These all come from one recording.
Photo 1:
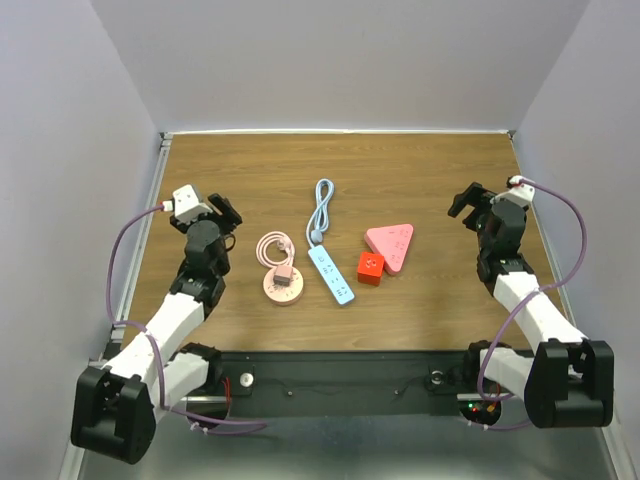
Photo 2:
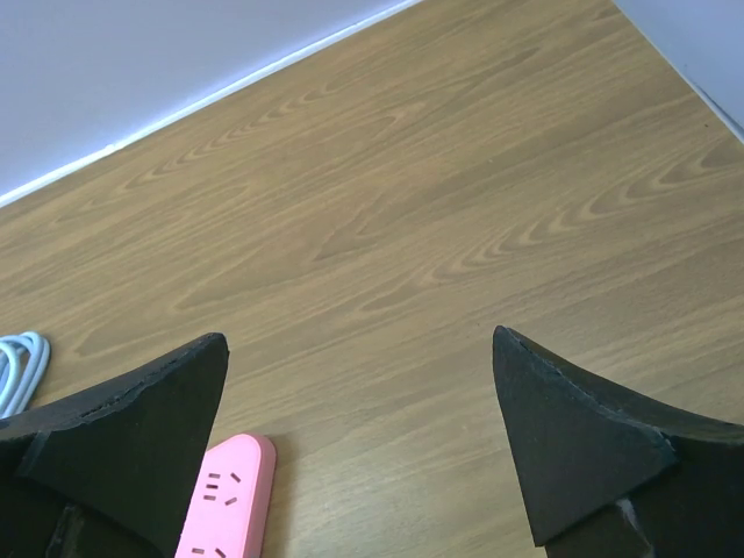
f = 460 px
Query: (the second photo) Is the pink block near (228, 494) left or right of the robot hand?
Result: Left.
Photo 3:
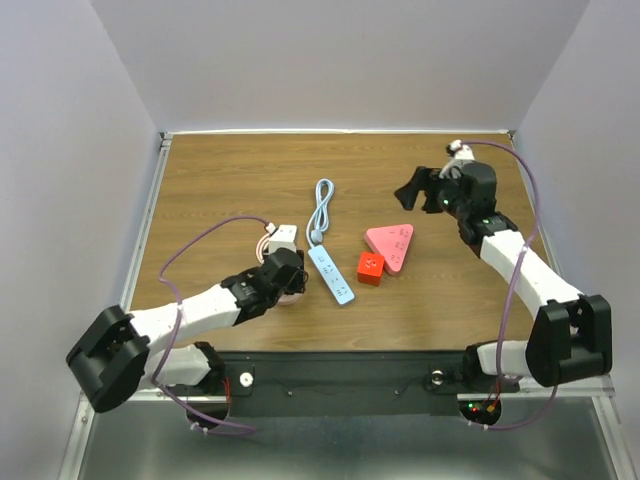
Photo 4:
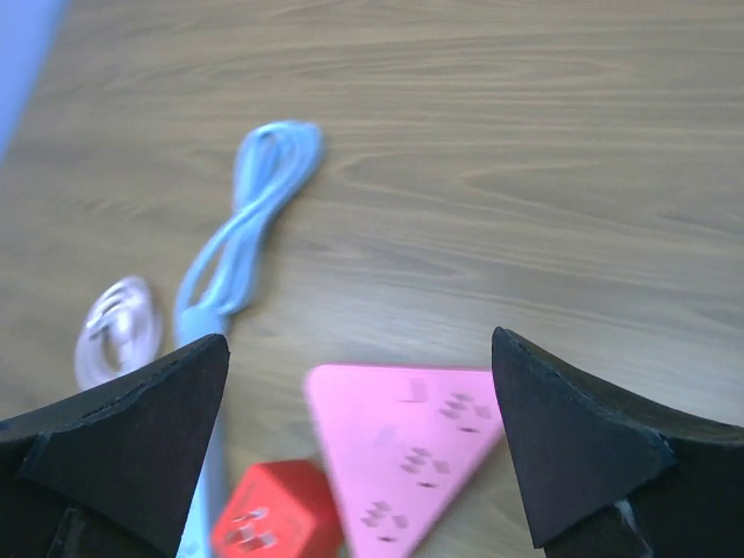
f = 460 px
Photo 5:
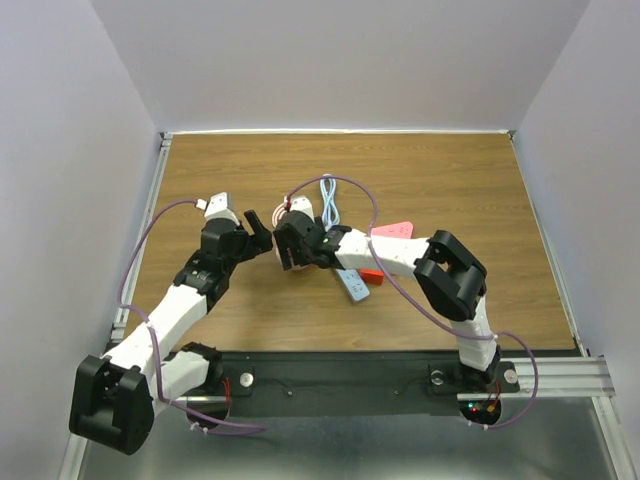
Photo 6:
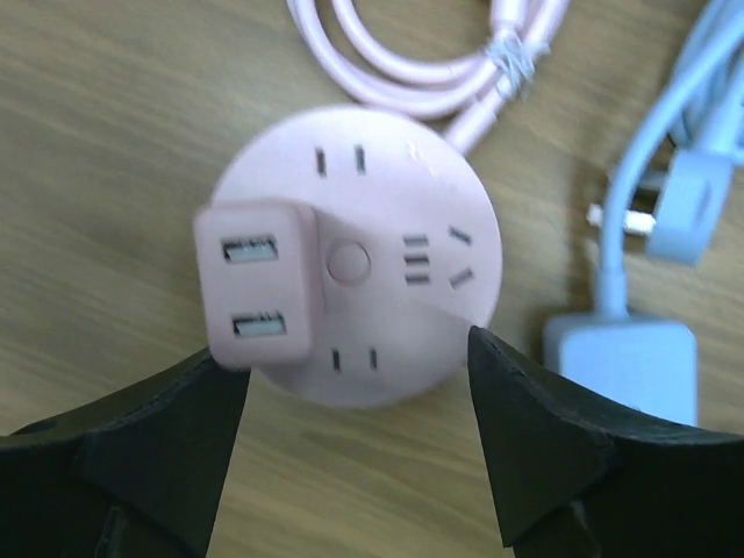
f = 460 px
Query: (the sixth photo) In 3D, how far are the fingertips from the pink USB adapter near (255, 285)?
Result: 2.0 inches.
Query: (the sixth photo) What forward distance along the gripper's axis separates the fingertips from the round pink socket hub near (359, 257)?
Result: 0.8 inches.
